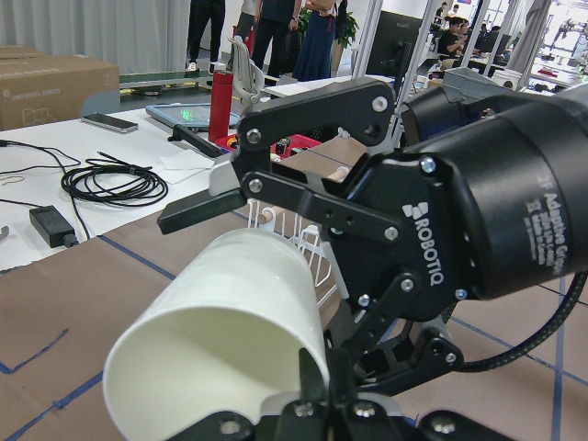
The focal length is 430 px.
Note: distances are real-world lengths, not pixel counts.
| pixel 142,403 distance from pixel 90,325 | 17.5 inches |
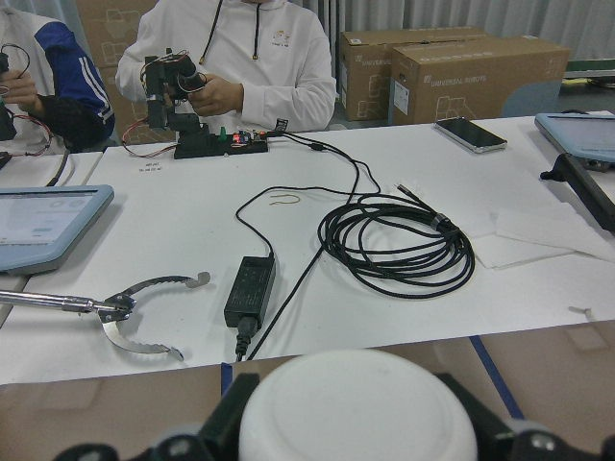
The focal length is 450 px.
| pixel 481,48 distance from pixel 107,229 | 96.8 inches |
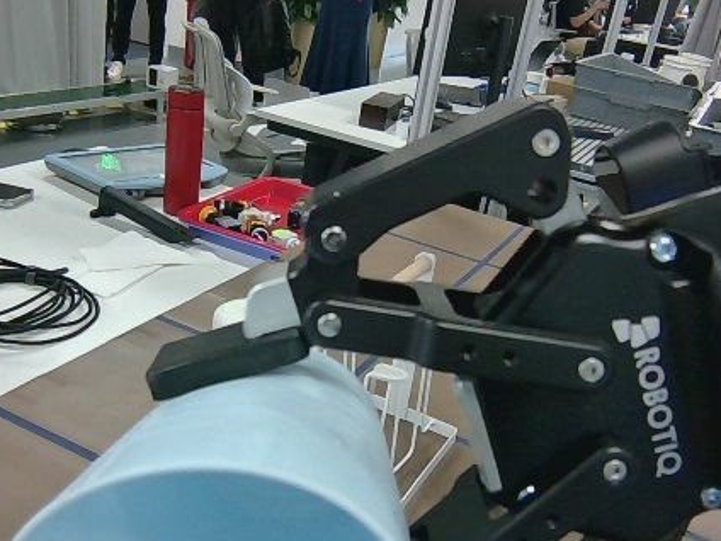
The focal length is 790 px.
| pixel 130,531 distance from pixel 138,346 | 26.9 inches |
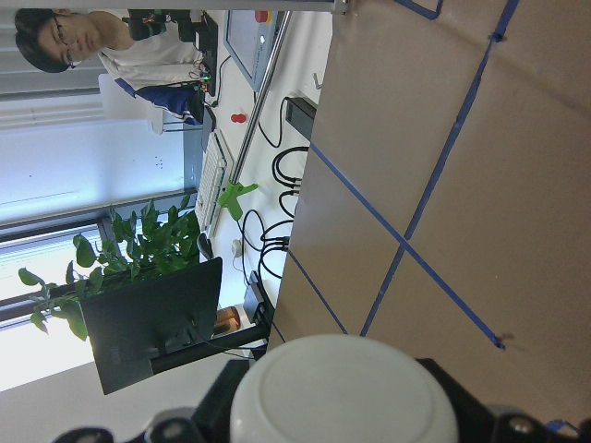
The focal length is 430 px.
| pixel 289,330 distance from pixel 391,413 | 33.0 inches |
